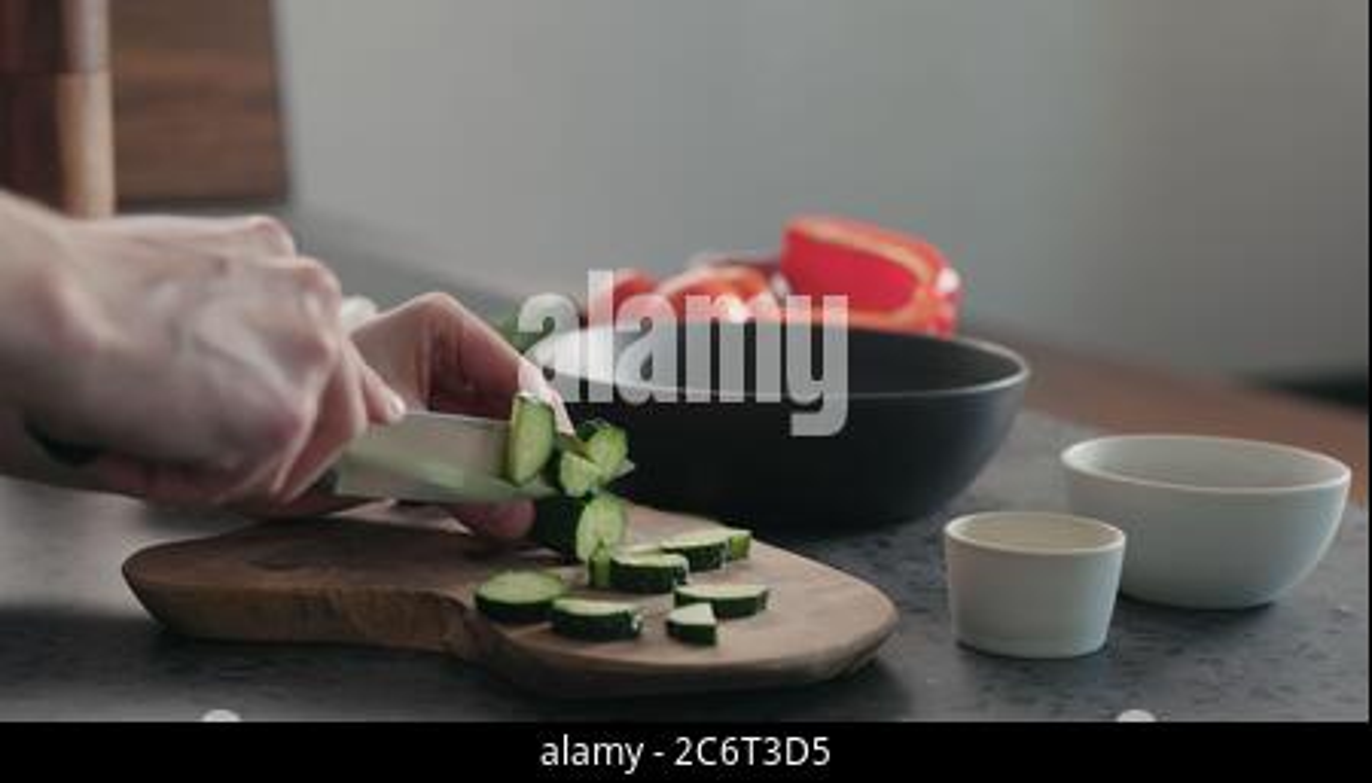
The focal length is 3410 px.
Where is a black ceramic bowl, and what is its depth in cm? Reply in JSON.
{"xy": [788, 470], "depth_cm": 144.3}
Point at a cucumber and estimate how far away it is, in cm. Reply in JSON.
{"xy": [596, 620], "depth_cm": 125.1}
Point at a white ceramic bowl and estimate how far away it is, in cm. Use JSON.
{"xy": [1211, 513], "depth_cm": 133.9}
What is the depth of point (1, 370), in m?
1.176
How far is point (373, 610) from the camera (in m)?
1.318
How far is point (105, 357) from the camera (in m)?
1.179
